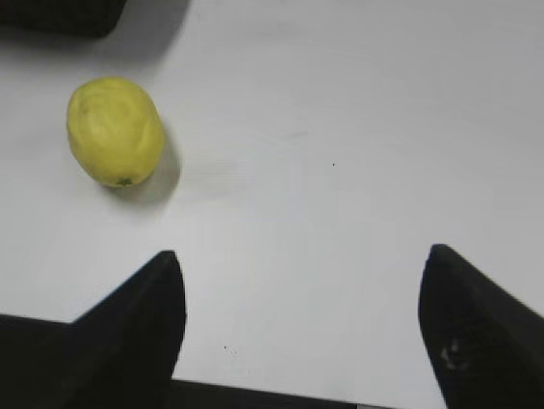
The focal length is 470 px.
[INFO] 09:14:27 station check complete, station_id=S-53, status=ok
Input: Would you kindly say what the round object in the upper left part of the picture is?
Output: It is a yellow-green, rounded item that looks like an apple.
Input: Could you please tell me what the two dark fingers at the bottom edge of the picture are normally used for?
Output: Gripping and picking things up
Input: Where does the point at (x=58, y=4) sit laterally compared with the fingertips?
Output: left by 7.9 in
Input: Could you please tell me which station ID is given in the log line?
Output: S-53
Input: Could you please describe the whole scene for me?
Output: A rounded yellow-green item that looks like an apple rests on a plain white surface, towards the upper left. Part of a dark object shows in the top left corner, and two dark gripper fingers reach in from the bottom. The rest of the surface is mostly empty, apart from a few tiny dark specks.
